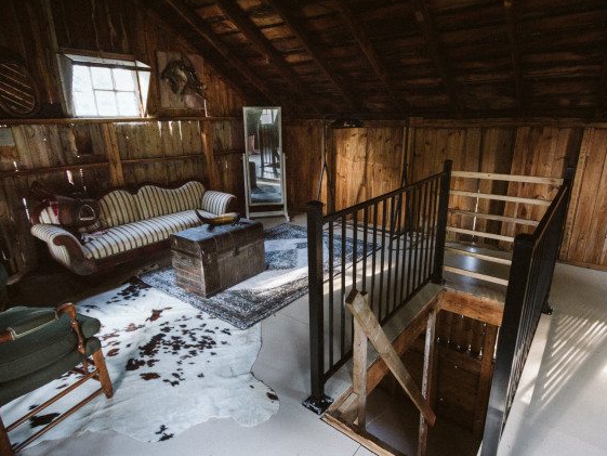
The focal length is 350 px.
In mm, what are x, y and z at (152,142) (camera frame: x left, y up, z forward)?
(2190, 1242, 5276)

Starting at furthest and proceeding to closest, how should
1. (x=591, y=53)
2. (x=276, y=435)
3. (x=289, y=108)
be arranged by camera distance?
(x=289, y=108) → (x=591, y=53) → (x=276, y=435)

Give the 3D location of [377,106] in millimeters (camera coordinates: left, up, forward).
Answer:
(-1101, 1798, 5207)

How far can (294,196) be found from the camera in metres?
6.72

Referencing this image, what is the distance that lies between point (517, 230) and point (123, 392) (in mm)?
4395

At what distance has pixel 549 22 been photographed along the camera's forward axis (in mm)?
2940

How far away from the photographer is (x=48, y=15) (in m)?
4.20

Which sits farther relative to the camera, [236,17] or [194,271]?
[236,17]

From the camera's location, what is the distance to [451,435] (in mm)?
4644

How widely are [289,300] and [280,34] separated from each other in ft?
10.8

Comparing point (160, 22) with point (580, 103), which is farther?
point (160, 22)

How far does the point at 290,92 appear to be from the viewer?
5.98 meters

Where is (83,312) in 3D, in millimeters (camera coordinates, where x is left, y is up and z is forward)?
(2018, -780, 3376)

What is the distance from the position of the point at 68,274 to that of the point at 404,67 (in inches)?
183

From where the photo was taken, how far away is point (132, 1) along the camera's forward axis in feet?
16.0

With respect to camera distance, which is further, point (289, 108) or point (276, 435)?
point (289, 108)

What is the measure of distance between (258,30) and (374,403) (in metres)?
5.37

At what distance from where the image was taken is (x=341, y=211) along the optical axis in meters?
2.02

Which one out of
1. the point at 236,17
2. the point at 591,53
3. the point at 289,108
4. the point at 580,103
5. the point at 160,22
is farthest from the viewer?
the point at 289,108

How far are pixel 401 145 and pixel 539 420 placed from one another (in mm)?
3911

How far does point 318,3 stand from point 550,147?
121 inches

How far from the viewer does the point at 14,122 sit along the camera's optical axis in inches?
158

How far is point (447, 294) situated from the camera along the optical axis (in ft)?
11.3
